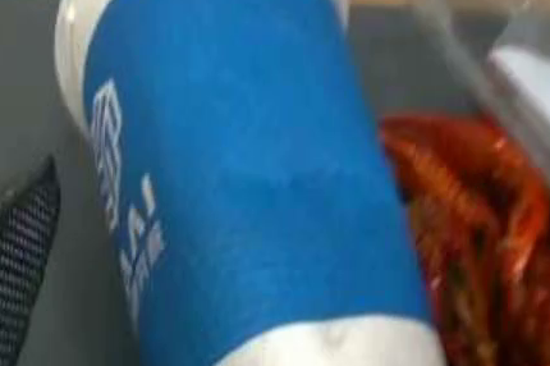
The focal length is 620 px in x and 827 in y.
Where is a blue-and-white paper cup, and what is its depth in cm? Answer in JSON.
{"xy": [293, 362], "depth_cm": 10.5}
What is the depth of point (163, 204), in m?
0.13
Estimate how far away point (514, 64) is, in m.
0.20
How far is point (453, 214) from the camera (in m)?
0.18
